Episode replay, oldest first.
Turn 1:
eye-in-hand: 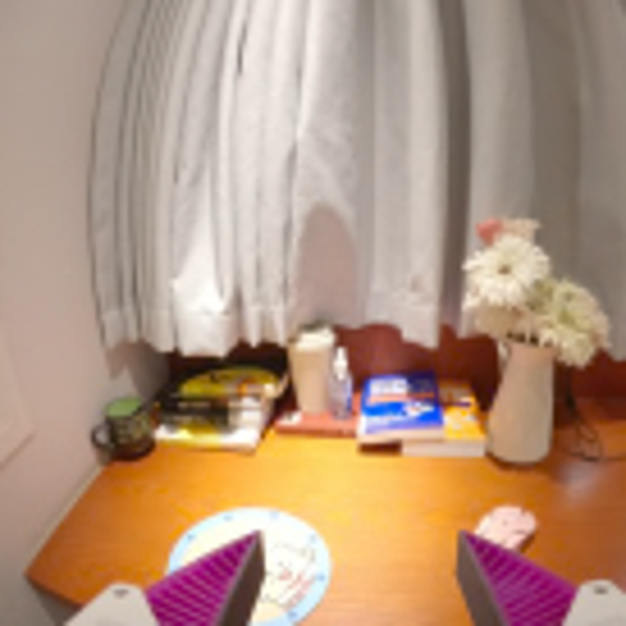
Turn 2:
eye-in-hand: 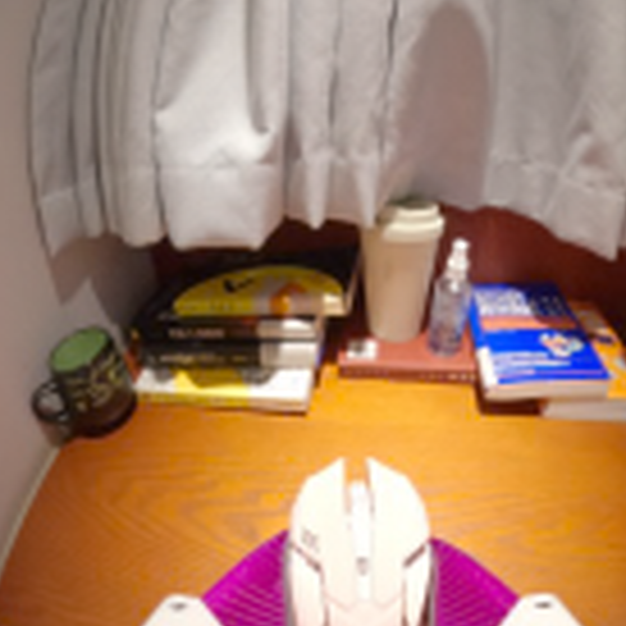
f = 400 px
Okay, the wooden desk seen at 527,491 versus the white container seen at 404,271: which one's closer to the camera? the wooden desk
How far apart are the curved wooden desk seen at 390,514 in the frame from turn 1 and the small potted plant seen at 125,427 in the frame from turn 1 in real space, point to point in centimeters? 48.1 centimeters
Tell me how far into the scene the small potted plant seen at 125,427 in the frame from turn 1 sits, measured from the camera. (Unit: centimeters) 64.6 centimeters
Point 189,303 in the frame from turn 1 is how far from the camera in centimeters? 62.5 centimeters
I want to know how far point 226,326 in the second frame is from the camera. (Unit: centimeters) 44.4 centimeters
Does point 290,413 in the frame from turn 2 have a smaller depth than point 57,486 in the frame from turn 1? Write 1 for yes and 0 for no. 1
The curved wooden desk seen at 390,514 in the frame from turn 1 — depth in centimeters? 50.2 centimeters
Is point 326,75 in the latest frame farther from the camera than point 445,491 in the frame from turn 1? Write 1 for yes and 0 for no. 0
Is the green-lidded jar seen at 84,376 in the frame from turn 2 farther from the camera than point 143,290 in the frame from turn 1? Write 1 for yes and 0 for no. 0
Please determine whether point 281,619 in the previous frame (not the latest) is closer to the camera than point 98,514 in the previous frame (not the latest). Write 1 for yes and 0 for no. 1
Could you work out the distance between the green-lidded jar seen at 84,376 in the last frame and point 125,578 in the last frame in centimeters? 20.4 centimeters
